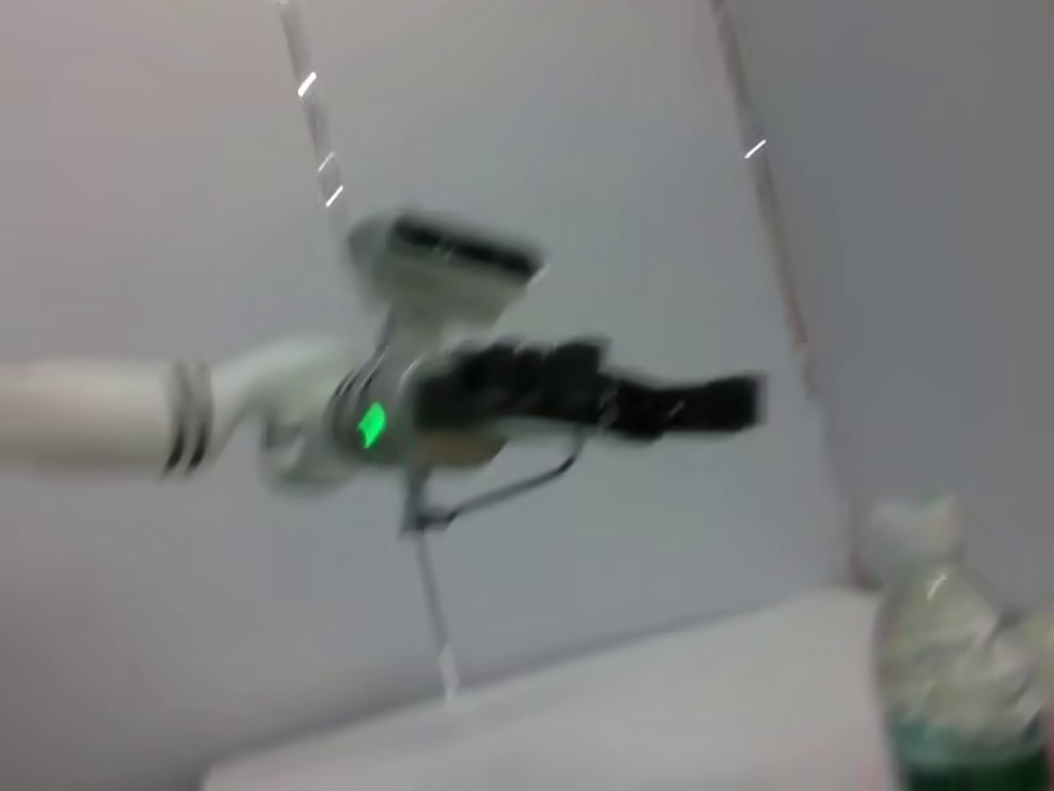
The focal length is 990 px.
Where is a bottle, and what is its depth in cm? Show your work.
Location: (957, 679)
Endpoints: (876, 658), (1019, 641)
Span in pixels = √((1019 − 876)² + (658 − 641)²) = 144 px
Actual span ≈ 5.3 cm
Distance from the camera = focal length × actual span / span in pixels = 990 × 5.3 / 144 = 36.4 cm
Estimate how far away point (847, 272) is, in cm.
87.4
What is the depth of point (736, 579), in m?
0.953
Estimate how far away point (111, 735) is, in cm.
81.6
